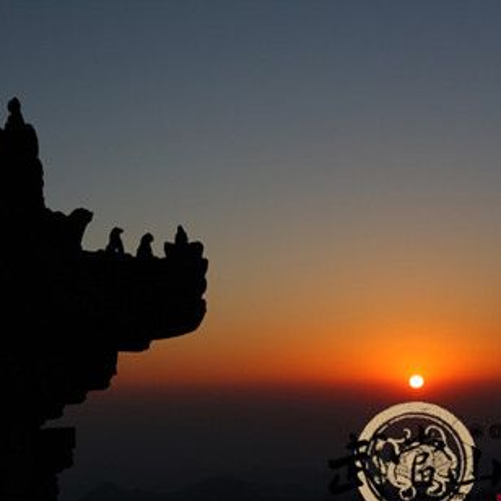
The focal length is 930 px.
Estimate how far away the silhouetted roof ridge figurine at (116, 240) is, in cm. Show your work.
Edges: (115, 226), (115, 253)
Physical span: about 30.5 cm
Span in the image = 253 - 226 = 27 px
Distance = focal length * physical span / span in the image = 930 * 30.5 / 27 = 1050.6 cm
